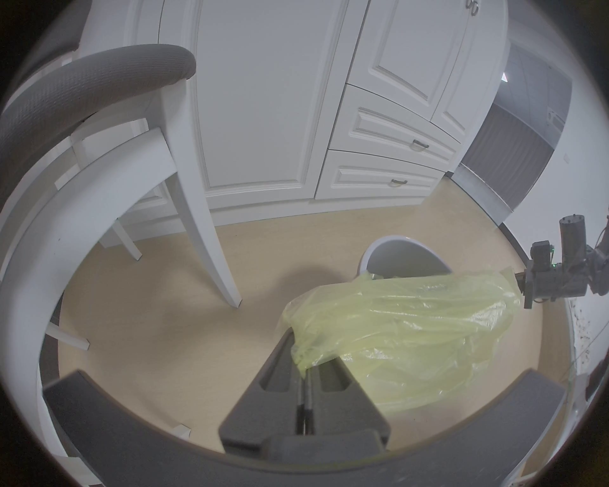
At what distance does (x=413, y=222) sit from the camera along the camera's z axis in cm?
75.1

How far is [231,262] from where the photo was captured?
1.468ft

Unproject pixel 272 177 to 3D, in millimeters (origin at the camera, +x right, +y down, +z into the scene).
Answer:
(-88, -190, 443)

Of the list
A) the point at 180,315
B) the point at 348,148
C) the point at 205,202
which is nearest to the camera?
the point at 205,202

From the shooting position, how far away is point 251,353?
0.31 m

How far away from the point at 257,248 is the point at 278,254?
0.221 feet

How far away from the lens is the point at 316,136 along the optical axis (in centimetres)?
38.5

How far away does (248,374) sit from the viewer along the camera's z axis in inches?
11.07

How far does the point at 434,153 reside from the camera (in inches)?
21.92

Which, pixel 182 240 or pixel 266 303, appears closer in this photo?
pixel 266 303

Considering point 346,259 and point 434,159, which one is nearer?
point 346,259

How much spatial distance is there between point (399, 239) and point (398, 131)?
419 millimetres

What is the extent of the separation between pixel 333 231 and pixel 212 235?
46.6cm

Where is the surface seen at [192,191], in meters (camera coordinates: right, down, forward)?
(-0.105, -0.049, 0.134)

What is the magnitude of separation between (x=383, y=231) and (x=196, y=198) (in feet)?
2.23

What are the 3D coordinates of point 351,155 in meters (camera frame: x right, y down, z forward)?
(0.148, -0.277, 0.463)

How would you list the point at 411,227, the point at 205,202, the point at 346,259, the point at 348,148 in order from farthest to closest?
the point at 411,227 > the point at 346,259 > the point at 348,148 > the point at 205,202

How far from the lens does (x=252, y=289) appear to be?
16.03 inches

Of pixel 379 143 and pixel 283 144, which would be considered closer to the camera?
pixel 283 144

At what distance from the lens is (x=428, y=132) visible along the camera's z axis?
45.4 centimetres

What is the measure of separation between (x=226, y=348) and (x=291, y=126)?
53.6 cm

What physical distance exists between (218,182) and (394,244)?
0.44 m

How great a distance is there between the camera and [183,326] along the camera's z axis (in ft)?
1.02
